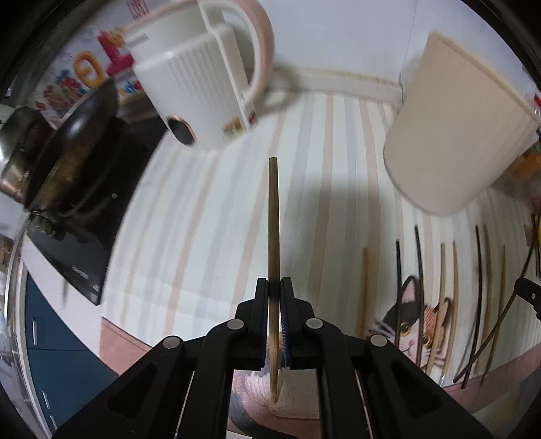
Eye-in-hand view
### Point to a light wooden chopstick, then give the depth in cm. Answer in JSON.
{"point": [273, 216], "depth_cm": 13.0}

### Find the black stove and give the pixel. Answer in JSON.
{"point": [100, 236]}

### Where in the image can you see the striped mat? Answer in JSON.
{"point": [203, 220]}

